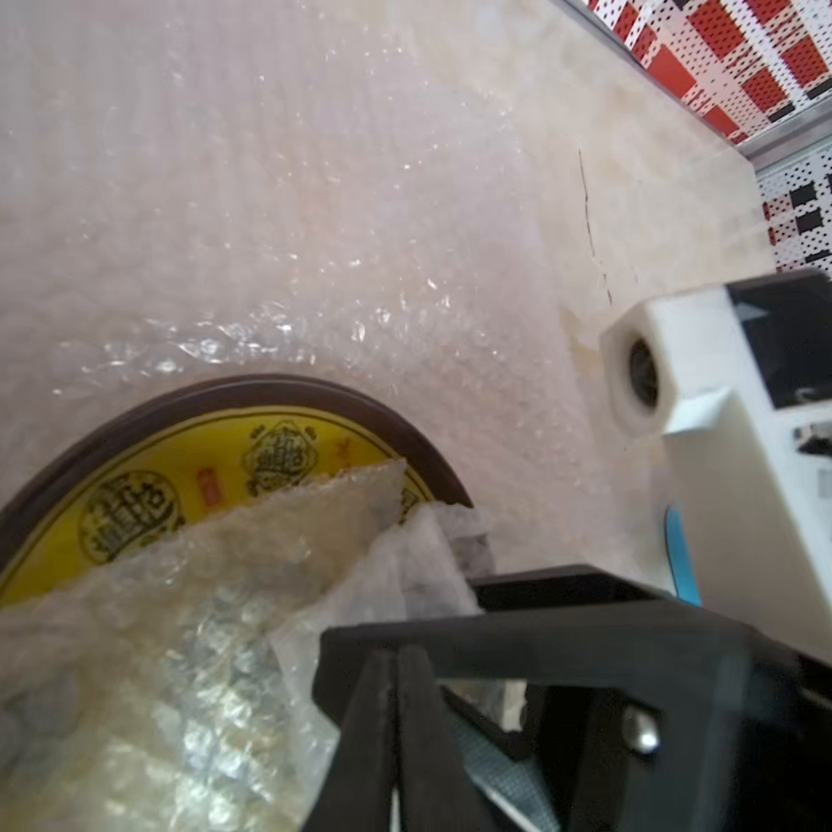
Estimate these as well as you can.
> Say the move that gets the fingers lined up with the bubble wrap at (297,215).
Left 3.1 centimetres / up 7.2 centimetres.
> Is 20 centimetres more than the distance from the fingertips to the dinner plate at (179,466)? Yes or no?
Yes.
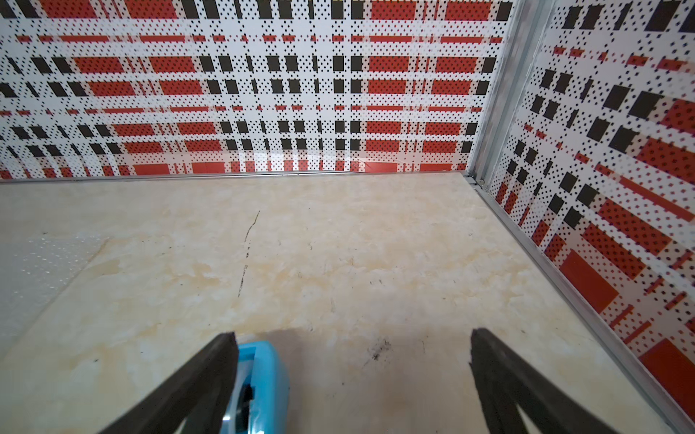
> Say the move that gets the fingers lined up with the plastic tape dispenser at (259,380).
Left 5.9 centimetres / down 7.6 centimetres.
